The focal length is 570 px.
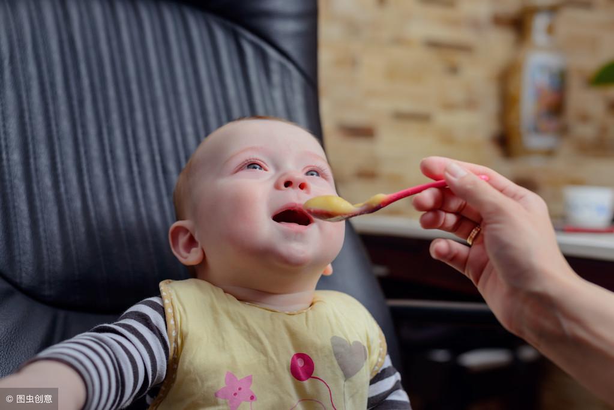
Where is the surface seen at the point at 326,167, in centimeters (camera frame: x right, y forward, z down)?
(3, 79, -5)

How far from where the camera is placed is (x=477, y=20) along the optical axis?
1785 millimetres

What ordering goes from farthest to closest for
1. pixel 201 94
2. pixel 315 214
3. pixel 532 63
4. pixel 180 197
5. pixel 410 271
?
pixel 532 63 > pixel 410 271 > pixel 201 94 > pixel 180 197 > pixel 315 214

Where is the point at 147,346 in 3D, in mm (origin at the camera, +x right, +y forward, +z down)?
(-170, 613, 150)

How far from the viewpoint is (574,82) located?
1.88 metres

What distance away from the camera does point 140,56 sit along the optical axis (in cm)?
100

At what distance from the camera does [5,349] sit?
0.70 m

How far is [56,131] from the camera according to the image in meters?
0.90

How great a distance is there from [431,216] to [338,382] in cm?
24

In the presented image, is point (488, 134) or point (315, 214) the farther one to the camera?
point (488, 134)

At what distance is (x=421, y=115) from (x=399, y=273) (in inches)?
22.5

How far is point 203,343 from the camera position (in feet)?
2.15

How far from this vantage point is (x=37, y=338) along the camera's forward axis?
745 millimetres

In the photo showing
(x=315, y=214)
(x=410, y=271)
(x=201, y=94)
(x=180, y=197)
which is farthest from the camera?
(x=410, y=271)

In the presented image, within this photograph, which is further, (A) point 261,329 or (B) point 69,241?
(B) point 69,241

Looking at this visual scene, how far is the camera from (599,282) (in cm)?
94

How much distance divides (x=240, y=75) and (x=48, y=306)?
530mm

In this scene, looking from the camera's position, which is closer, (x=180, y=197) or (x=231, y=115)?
(x=180, y=197)

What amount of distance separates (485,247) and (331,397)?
26 cm

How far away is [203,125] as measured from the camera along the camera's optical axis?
3.35ft

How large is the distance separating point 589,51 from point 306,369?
66.2 inches

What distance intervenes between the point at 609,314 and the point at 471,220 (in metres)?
0.23

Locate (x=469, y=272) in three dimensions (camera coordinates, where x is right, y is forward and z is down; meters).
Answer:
(0.20, 0.72, 0.09)
